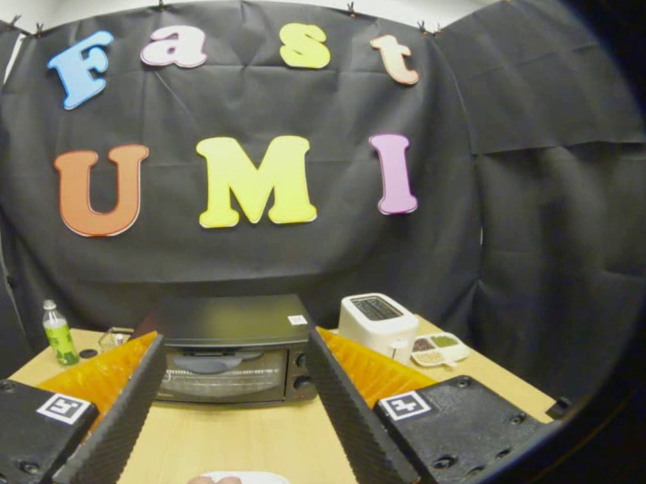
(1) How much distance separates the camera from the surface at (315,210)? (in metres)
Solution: 0.889 metres
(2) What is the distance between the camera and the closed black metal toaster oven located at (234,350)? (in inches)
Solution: 16.1 inches
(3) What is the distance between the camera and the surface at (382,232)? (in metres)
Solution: 0.955 metres
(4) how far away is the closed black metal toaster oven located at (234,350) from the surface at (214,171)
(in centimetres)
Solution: 60.8 centimetres
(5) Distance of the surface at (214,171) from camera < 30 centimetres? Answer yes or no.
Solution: no
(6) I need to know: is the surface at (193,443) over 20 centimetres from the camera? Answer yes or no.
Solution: yes
